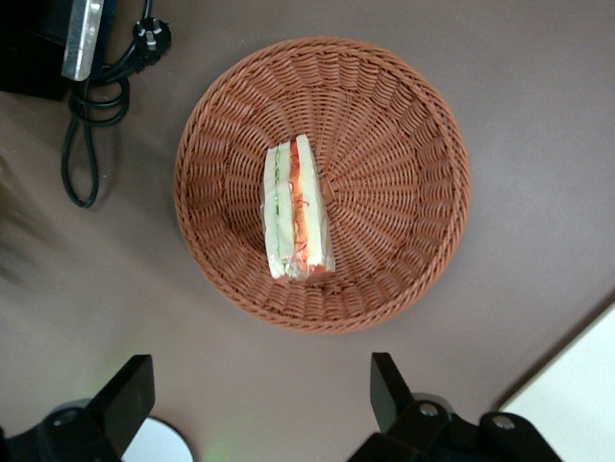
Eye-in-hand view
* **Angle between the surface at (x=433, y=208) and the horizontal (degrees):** 61 degrees
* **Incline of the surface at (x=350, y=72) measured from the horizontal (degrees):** 57 degrees
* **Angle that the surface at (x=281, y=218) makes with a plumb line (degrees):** 47 degrees
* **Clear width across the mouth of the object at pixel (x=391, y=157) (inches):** 10.7 inches
